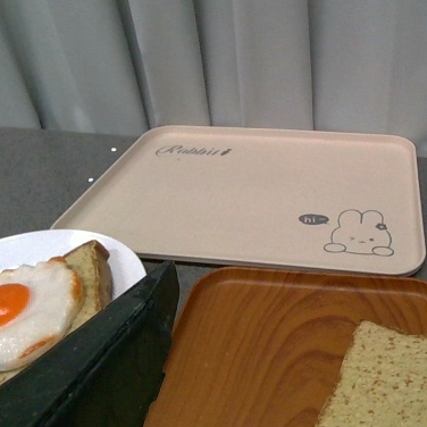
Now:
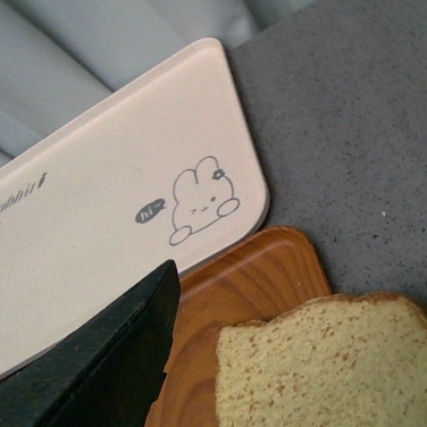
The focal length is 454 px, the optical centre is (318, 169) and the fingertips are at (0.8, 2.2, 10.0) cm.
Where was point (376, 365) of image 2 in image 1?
out of view
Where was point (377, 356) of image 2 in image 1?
out of view
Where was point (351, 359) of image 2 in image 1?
out of view
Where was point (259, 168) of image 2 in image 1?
[422, 241]
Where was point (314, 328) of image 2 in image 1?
out of view
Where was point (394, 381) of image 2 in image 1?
out of view
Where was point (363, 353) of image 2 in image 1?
out of view
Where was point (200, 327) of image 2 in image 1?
[331, 315]
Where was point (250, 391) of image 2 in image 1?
[378, 371]
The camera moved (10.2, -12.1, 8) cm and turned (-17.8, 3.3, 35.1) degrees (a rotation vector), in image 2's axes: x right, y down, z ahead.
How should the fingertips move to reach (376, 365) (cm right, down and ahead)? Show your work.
Same point in image 1: out of view, so can't triangulate
Estimated depth: about 21.4 cm
Right of the camera = (x - centre x) * depth / focal length = (376 - 318) * 21.4 / 454 = 2.7 cm
Down from the camera = (y - centre y) * depth / focal length = (365 - 169) * 21.4 / 454 = 9.2 cm
From the fingertips = (right, down, depth) - fingertips = (2.7, 9.2, 21.4) - (0.8, 2.2, 10.0) = (1.9, 7.0, 11.4) cm
Between the fingers? no
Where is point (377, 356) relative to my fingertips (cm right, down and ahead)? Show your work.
Same point in image 1: out of view, so can't triangulate
Estimated depth: about 21.6 cm
Right of the camera = (x - centre x) * depth / focal length = (377 - 318) * 21.6 / 454 = 2.8 cm
Down from the camera = (y - centre y) * depth / focal length = (356 - 169) * 21.6 / 454 = 8.9 cm
From the fingertips = (right, down, depth) - fingertips = (2.8, 8.9, 21.6) - (0.8, 2.2, 10.0) = (2.0, 6.7, 11.6) cm
Between the fingers? no
